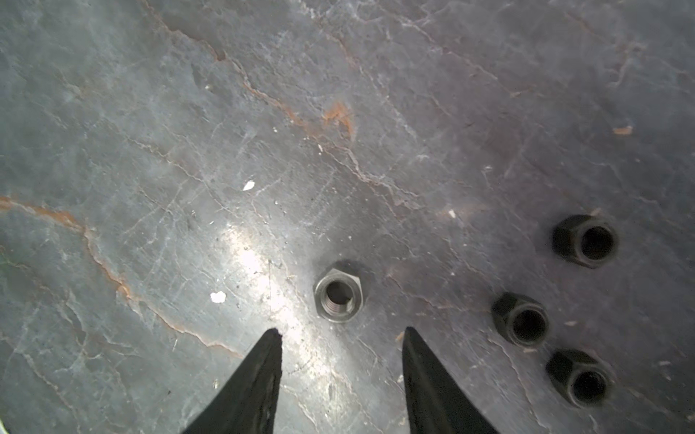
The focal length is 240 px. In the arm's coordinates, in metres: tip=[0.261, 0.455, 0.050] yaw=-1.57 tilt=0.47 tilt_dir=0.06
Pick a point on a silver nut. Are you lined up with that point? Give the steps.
Silver nut: pixel (338, 297)
Where the gripper would land: (345, 317)
Error right in the image ~ -0.004 m
Error up in the image ~ 0.008 m
Image right, in the arm's axes = (cos(yaw), sin(yaw)) = (cos(-1.57), sin(-1.57)) = (0.001, -1.000)
Image up, in the arm's axes = (-sin(yaw), cos(yaw)) = (1.000, 0.001)
Move = error right * image right + error up * image up = -0.004 * (0.001, -1.000) + 0.008 * (1.000, 0.001) = (0.008, 0.004) m
Goal = tip + move = (0.261, 0.455) + (0.008, 0.004) = (0.269, 0.459) m
Length of the move = sqrt(0.008**2 + 0.004**2) = 0.009 m
Lined up (within 0.02 m)? 0.009 < 0.02, so yes
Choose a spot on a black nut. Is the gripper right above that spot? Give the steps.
Black nut: pixel (519, 315)
Where the gripper would land: (345, 317)
Error right in the image ~ 0.086 m
Error up in the image ~ 0.003 m
Image right, in the arm's axes = (cos(yaw), sin(yaw)) = (cos(-1.57), sin(-1.57)) = (0.001, -1.000)
Image up, in the arm's axes = (-sin(yaw), cos(yaw)) = (1.000, 0.001)
Move = error right * image right + error up * image up = 0.086 * (0.001, -1.000) + 0.003 * (1.000, 0.001) = (0.003, -0.086) m
Goal = tip + move = (0.261, 0.455) + (0.003, -0.086) = (0.264, 0.369) m
Length of the move = sqrt(0.003**2 + (-0.086)**2) = 0.086 m
Lined up (within 0.02 m)? 0.086 >= 0.02, so no
